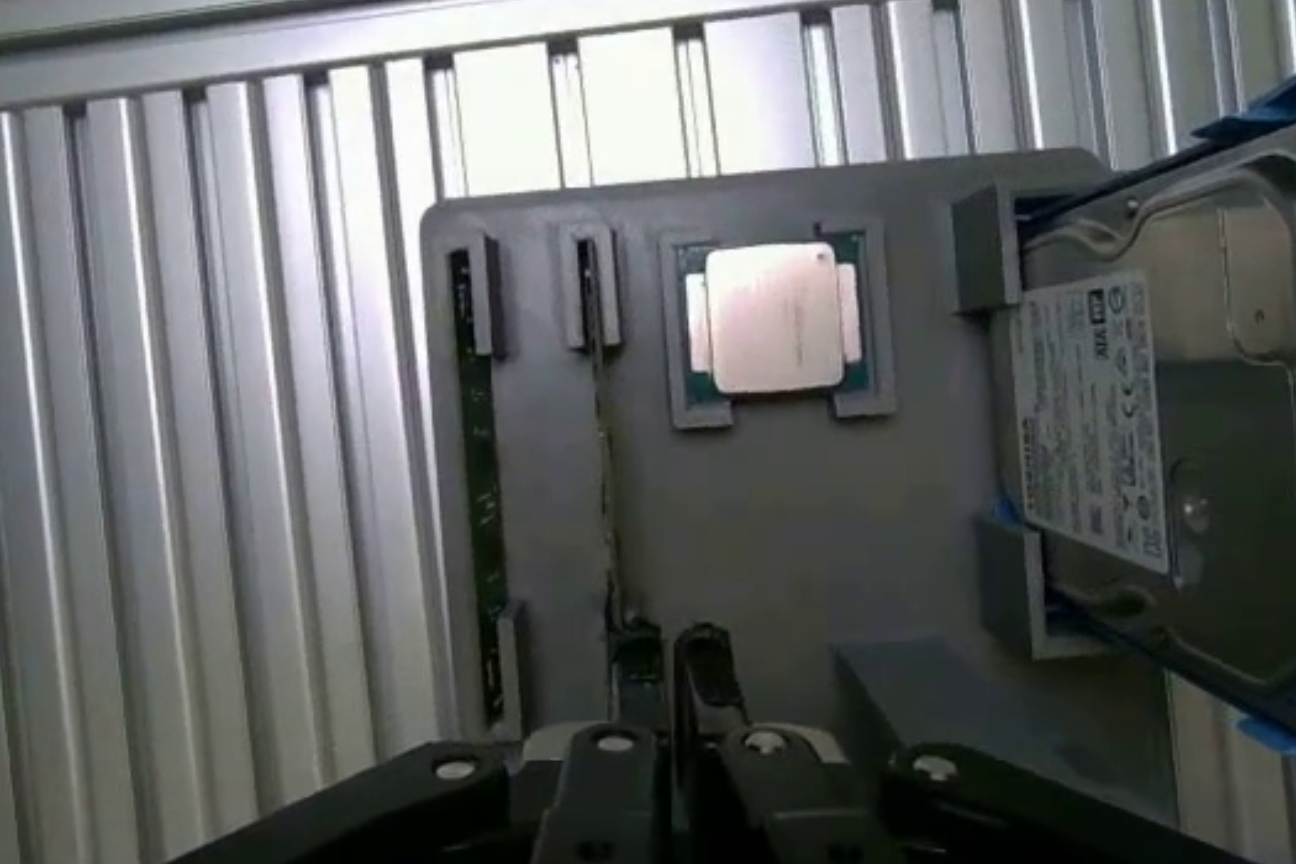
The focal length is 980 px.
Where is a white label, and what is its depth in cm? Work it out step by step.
Position in the image: (1089, 423)
Endpoints: (1076, 281), (1097, 550)
Span in the image = √((1097 − 1076)² + (550 − 281)²) = 270 px
Physical span ≈ 6.2 cm
Distance from the camera = focal length × physical span ÷ span in the image = 980 × 6.2 ÷ 270 = 22.5 cm
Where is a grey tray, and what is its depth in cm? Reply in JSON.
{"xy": [788, 561], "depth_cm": 29.2}
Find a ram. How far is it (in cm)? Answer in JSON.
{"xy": [482, 492], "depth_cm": 28.2}
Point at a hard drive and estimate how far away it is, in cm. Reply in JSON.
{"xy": [1235, 443], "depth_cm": 16.7}
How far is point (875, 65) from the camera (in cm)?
29.9
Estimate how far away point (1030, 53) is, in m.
0.30
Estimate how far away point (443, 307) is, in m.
0.27
